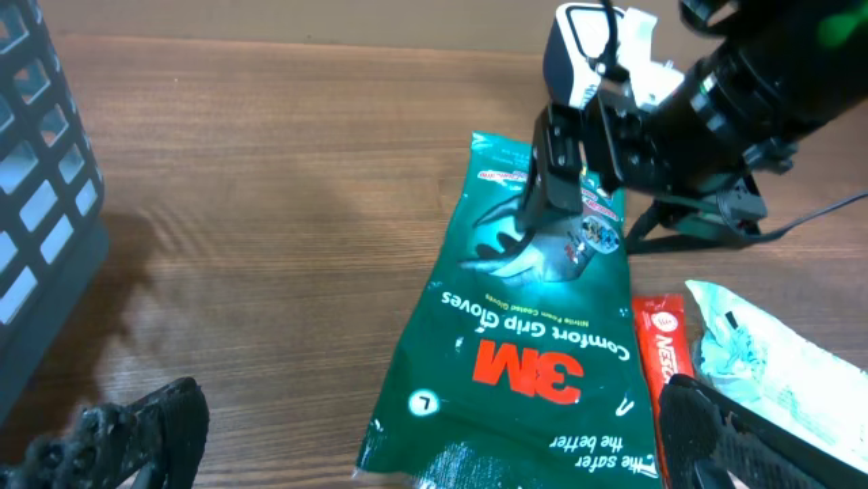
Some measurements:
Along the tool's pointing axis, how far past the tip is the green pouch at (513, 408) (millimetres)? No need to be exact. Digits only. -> 92
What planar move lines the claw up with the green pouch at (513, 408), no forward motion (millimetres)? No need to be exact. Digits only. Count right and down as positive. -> 39, 98
